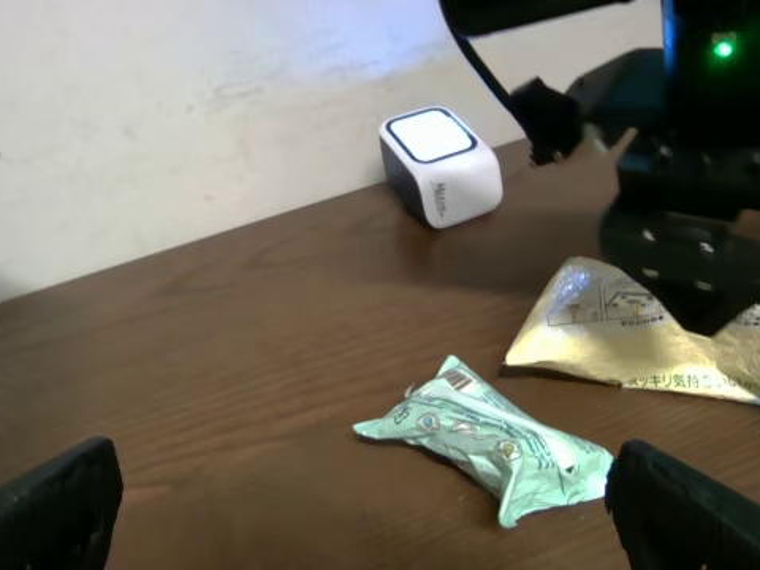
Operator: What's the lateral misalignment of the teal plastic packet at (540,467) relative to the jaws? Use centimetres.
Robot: Right 8.6 centimetres
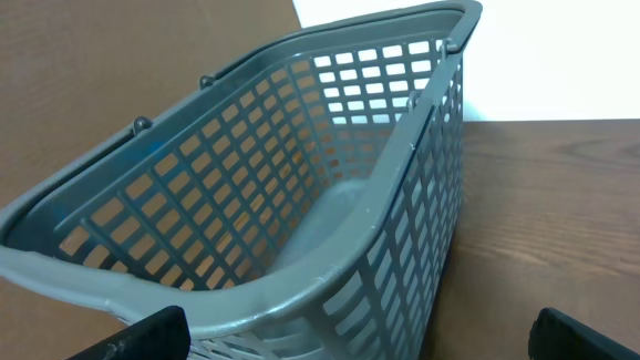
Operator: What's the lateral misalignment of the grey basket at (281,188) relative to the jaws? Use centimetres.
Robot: Left 10.6 centimetres
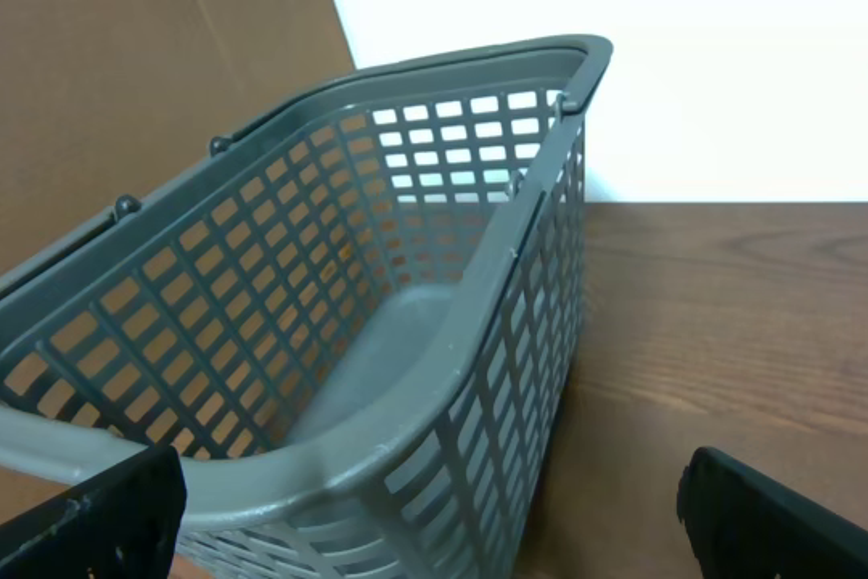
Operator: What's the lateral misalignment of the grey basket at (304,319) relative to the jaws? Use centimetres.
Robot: Left 11.5 centimetres
